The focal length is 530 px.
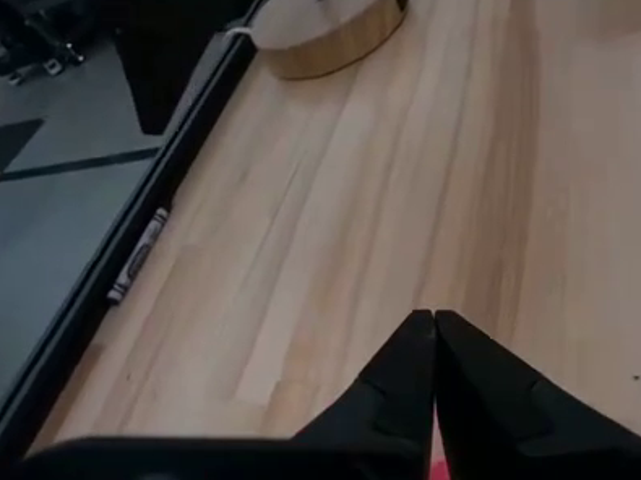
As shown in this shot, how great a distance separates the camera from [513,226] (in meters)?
0.256

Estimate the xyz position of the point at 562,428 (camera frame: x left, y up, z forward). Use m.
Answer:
(-0.028, -0.022, 0.057)

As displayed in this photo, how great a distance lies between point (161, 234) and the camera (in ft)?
1.308

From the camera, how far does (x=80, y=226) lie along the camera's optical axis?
7.244 feet

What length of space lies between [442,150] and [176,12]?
17.0 centimetres

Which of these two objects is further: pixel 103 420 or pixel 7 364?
pixel 7 364

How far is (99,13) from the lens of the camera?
8.20 inches

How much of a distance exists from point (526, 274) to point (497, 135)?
0.335ft

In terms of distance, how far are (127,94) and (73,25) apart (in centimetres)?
103.7

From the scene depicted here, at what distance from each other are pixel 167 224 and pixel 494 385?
0.360 m

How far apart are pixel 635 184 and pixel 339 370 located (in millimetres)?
169

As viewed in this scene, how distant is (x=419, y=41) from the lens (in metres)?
0.405

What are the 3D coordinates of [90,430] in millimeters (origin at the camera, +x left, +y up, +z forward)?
(126, -106, 307)

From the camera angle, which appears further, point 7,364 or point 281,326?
point 7,364

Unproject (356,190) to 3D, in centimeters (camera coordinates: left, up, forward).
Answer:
(-2.3, 3.1, 32.9)

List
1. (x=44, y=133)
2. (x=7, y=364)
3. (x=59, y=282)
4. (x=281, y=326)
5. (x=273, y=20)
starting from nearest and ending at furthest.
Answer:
(x=281, y=326), (x=273, y=20), (x=7, y=364), (x=59, y=282), (x=44, y=133)

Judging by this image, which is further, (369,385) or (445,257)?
(445,257)

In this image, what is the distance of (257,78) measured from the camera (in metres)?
0.489

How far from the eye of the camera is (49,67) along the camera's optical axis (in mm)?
3619

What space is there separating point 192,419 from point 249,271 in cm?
9.1

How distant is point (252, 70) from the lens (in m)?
0.503

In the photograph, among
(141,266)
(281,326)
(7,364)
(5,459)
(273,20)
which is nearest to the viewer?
(281,326)

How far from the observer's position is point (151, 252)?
391 mm
